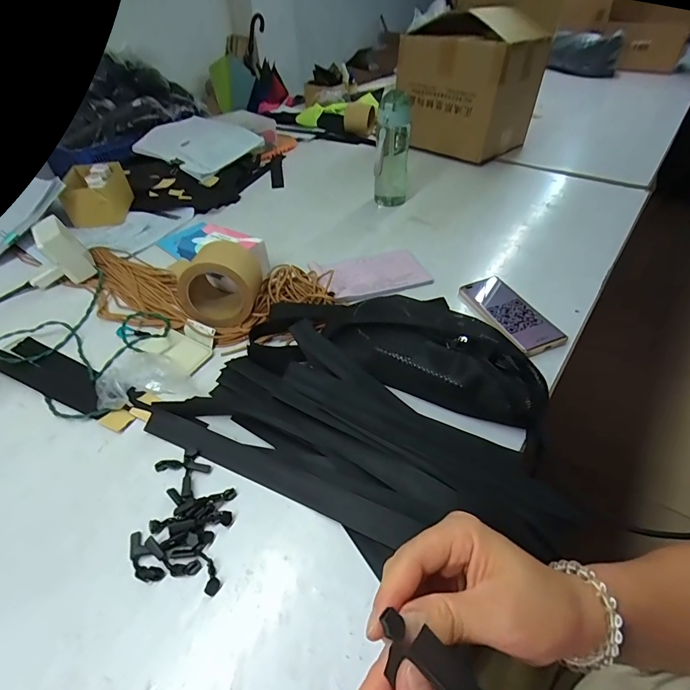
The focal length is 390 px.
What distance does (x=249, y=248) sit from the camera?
64.5 cm

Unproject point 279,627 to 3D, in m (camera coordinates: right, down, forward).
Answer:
(-0.055, 0.237, 0.326)

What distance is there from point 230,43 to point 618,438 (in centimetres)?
282.7

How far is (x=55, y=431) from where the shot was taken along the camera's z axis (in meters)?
0.47

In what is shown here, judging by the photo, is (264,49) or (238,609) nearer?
(238,609)

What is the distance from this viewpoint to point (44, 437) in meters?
0.46

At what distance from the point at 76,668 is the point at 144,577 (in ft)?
0.23

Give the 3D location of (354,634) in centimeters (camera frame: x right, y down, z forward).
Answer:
(0.8, 23.9, 32.1)

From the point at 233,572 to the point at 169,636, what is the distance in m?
0.06

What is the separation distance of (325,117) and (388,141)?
558 millimetres

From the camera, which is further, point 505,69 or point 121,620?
point 505,69

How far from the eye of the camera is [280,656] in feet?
1.03

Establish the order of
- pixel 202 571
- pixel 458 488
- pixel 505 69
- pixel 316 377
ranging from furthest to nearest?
pixel 505 69 > pixel 316 377 > pixel 458 488 > pixel 202 571

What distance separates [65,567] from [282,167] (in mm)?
935

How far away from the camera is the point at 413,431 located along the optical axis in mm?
448

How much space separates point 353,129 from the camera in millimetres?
1214

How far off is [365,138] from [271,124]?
0.970 feet

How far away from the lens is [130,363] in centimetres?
49.8

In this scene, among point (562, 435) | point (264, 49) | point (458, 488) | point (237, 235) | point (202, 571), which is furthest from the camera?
point (264, 49)

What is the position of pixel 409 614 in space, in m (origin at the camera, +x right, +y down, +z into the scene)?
(0.033, 0.140, 0.202)

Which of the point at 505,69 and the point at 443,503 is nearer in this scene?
the point at 443,503

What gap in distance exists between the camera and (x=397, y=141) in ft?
2.54

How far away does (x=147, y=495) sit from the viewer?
0.41 metres
